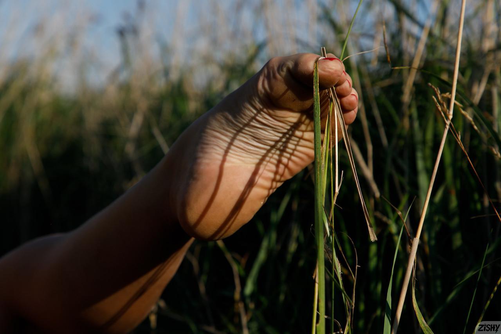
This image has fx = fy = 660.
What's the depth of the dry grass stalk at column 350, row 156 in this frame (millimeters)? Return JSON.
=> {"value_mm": 578}
